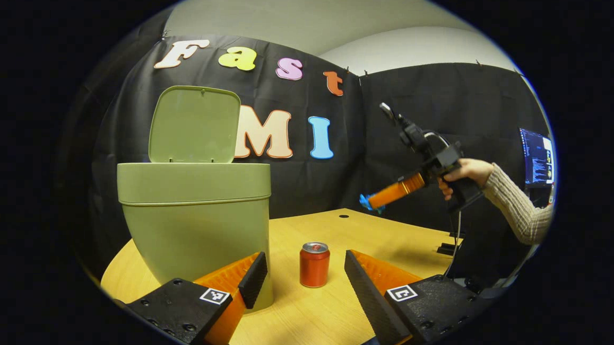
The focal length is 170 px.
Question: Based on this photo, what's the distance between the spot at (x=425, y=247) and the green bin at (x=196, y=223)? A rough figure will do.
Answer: The distance from the spot at (x=425, y=247) to the green bin at (x=196, y=223) is 23 inches.

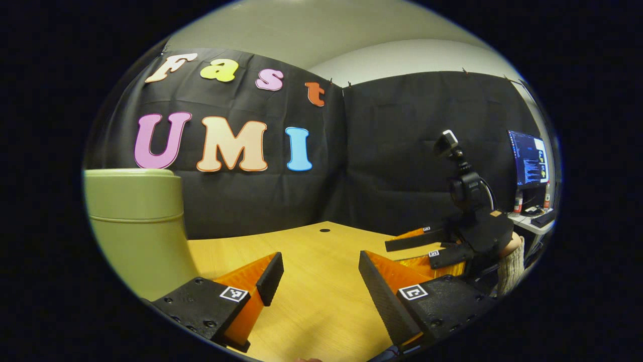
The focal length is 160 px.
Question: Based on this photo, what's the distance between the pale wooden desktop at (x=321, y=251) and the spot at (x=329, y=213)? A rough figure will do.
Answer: The distance from the pale wooden desktop at (x=321, y=251) to the spot at (x=329, y=213) is 20 inches.

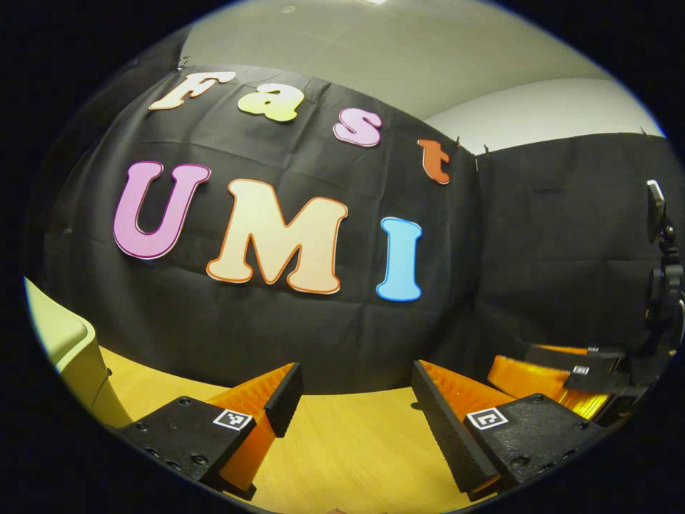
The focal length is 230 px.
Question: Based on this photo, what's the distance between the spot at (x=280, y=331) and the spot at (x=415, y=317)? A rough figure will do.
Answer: The distance from the spot at (x=280, y=331) to the spot at (x=415, y=317) is 16 inches.

